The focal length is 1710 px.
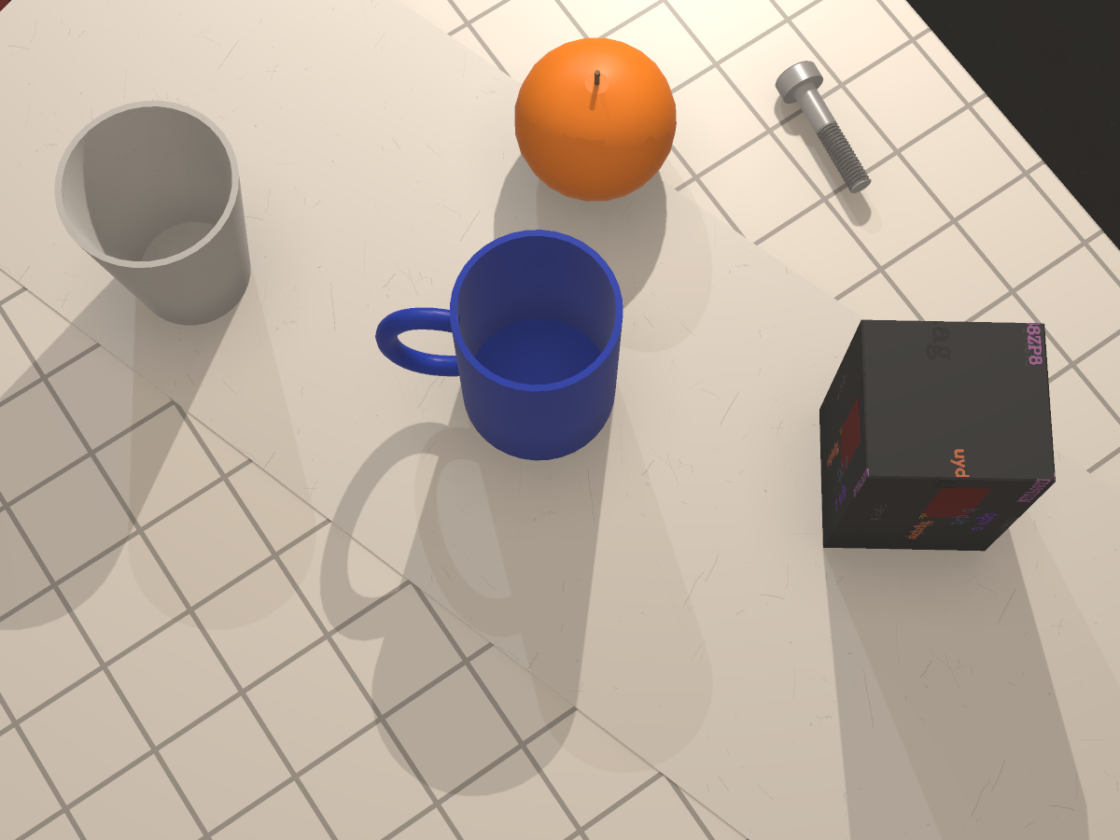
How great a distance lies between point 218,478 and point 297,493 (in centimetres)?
3.9

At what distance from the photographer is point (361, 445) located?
826mm

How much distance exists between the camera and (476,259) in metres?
0.74

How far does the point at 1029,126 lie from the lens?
113.6 centimetres

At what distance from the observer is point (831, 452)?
791 millimetres

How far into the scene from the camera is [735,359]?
839 millimetres

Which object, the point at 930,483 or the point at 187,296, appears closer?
the point at 930,483

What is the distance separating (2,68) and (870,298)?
46.2 cm

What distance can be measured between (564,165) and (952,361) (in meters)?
0.21

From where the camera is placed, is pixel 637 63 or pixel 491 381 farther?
pixel 637 63

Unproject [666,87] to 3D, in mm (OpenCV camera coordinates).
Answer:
(52, -160, 824)

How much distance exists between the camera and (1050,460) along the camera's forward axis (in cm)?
69.6

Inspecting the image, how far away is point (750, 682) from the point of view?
791mm

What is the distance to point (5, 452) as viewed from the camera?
0.82 m

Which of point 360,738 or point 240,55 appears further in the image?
point 240,55

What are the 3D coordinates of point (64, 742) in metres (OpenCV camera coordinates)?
(-0.227, 0.148, 0.783)

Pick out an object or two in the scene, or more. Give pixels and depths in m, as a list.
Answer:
- bolt (821,120): 0.861 m
- mug (526,337): 0.839 m

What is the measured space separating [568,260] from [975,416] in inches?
7.55
